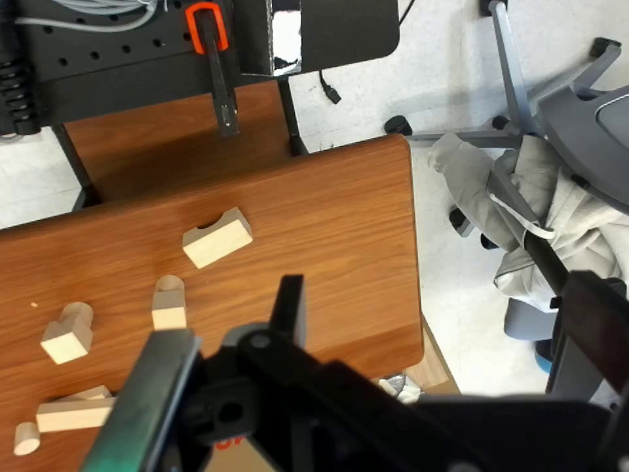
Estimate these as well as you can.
**Depth estimate for the spot at pixel (335,325), please. Give it in millimetres.**
595 millimetres

**Depth estimate for the spot at pixel (109,73), please. Give it in millimetres.**
418 millimetres

**Depth estimate for the spot at pixel (189,132), please. Give it in millimetres.**
1103 millimetres

**Depth estimate for the spot at pixel (350,36), please. Give it in millimetres.**
441 millimetres

**Depth estimate for the spot at pixel (21,92), please. Give it in millimetres.**
388 millimetres

**Depth estimate for the spot at pixel (303,446), please. Give it in millimetres.**
98 millimetres

**Depth of the spot at pixel (462,309) from the viewer? Give it in millimetres.**
1620 millimetres

